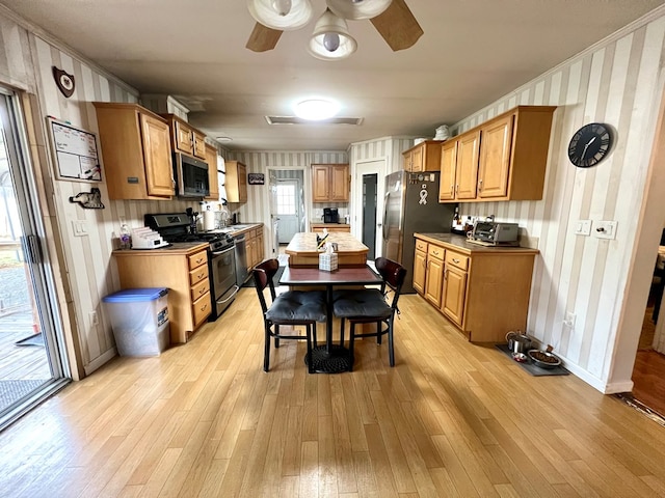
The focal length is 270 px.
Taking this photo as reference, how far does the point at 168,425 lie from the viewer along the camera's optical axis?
1.64m

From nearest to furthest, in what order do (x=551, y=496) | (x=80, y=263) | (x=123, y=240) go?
(x=551, y=496), (x=80, y=263), (x=123, y=240)

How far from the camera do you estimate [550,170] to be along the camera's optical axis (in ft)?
7.65

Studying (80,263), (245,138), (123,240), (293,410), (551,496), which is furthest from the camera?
(245,138)

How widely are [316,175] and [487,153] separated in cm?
368

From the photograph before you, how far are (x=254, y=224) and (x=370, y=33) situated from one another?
14.0 feet

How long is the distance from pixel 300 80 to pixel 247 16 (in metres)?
0.91

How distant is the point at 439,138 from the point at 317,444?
3784 mm

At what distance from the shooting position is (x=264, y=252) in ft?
19.6

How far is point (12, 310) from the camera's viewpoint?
7.66 ft

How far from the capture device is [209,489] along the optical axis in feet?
4.19

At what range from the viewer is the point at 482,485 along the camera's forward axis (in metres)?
1.29

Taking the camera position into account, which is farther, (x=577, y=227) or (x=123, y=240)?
(x=123, y=240)

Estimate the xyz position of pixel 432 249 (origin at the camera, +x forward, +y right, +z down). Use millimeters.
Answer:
(3262, 1204, 6)

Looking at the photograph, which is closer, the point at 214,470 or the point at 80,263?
the point at 214,470

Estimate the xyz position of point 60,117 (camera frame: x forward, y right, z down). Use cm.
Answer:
(196, -196, -95)

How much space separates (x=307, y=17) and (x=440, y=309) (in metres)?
2.89

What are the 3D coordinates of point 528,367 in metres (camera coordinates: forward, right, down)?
(2.22, 1.60, 0.97)

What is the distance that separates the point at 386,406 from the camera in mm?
1804

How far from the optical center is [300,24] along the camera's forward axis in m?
1.16

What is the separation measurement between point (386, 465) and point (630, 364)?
74.9 inches

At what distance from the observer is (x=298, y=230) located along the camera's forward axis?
8266 millimetres

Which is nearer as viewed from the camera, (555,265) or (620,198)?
(620,198)
